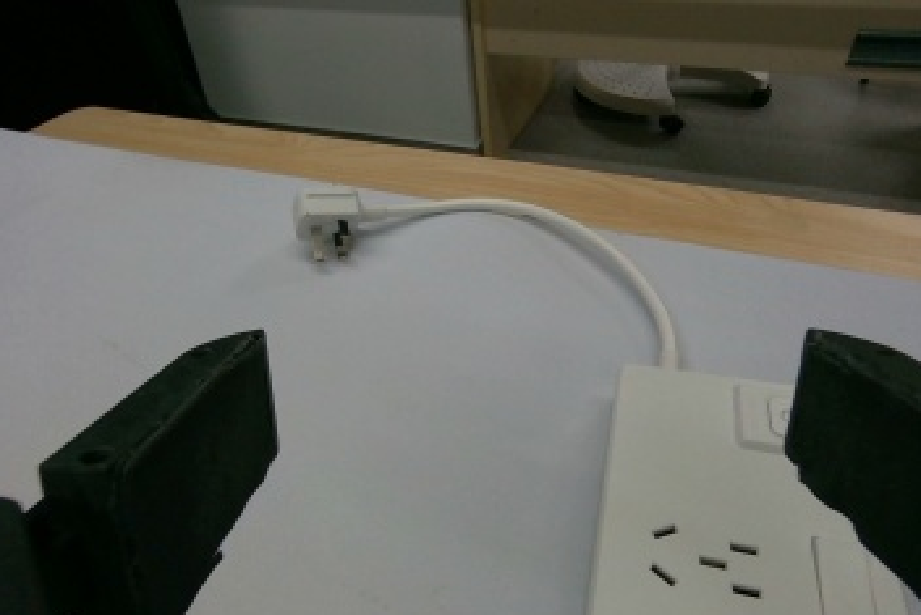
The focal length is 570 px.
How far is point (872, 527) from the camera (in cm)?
7.8
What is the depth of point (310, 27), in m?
1.470
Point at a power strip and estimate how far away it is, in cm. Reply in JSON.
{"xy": [726, 553], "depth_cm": 17.0}
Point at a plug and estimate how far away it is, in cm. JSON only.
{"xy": [325, 208], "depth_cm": 31.7}
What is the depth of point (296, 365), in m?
0.277
